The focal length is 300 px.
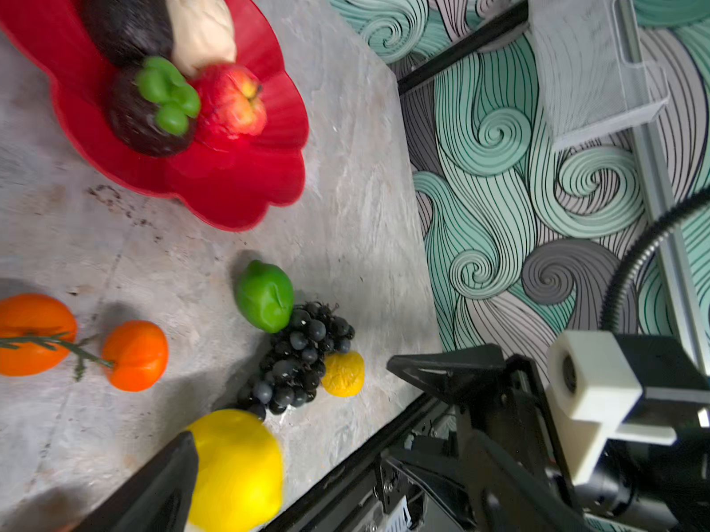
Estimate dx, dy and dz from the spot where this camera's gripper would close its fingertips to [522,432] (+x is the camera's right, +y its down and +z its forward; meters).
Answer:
(0.111, 0.042, 0.098)

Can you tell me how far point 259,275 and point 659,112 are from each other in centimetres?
69.8

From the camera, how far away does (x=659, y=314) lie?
0.596m

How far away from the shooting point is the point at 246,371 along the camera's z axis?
0.283m

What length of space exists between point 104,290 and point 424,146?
785 millimetres

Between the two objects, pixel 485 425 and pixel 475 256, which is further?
pixel 475 256

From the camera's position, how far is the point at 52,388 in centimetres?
16.8

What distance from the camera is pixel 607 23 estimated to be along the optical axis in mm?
575

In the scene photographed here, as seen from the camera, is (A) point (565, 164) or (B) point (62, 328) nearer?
(B) point (62, 328)

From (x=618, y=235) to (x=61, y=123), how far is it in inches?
32.04

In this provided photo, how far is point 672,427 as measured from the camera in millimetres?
139

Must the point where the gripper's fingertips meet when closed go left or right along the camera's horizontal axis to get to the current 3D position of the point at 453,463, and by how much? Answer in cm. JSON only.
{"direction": "right", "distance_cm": 6.8}

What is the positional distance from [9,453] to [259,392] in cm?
14.9

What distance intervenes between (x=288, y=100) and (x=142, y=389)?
0.306 meters

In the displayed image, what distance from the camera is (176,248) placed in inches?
9.72

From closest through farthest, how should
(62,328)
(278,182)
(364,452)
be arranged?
(62,328) → (278,182) → (364,452)

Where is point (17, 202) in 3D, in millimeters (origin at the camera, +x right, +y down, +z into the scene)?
(-212, -37, 170)

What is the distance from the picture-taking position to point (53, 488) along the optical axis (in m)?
0.160

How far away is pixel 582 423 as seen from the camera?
164 mm

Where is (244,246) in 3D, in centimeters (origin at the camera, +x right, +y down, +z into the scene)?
(-11.8, -1.9, 30.7)

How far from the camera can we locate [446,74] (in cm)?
79.3

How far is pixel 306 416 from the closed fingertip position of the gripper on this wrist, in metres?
0.272

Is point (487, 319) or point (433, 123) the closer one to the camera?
point (487, 319)

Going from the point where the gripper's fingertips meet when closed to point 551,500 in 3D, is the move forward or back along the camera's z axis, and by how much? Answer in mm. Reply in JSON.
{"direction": "back", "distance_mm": 23}

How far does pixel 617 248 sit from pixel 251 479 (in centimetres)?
73.5

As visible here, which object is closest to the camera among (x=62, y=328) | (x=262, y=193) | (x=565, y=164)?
(x=62, y=328)

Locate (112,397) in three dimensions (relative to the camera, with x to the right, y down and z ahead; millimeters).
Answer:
(-170, 86, 192)
